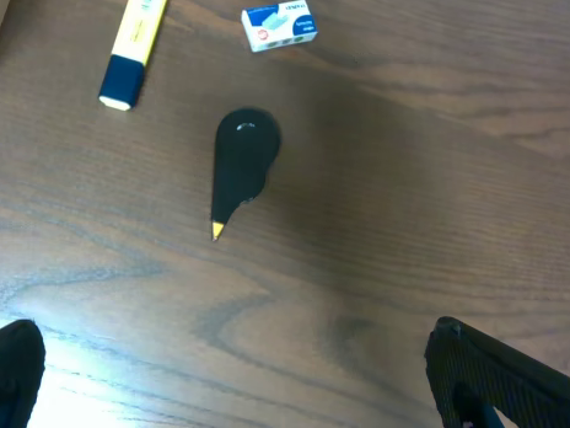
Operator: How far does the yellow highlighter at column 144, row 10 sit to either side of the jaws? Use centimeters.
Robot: left by 6.4 cm
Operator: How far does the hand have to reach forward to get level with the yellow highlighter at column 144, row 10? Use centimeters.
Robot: about 24.8 cm
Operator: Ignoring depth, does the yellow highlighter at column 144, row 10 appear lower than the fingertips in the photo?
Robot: no
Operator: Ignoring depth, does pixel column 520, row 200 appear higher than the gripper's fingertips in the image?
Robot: yes
